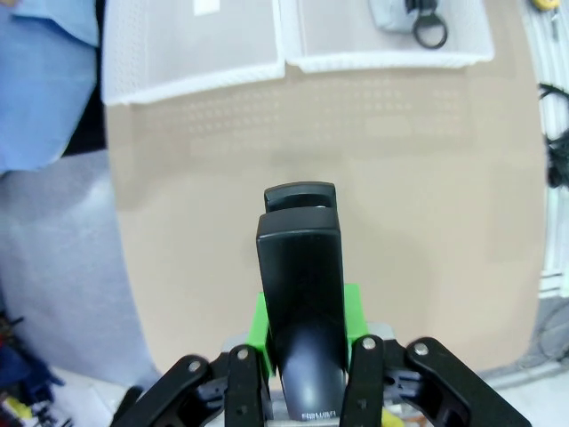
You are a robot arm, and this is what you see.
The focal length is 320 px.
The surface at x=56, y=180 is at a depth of 1503 mm.
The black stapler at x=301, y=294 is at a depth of 111 mm.
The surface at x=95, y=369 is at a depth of 1721 mm.
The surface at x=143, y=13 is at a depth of 354 mm.
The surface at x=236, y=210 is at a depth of 396 mm.
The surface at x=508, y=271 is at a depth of 358 mm.
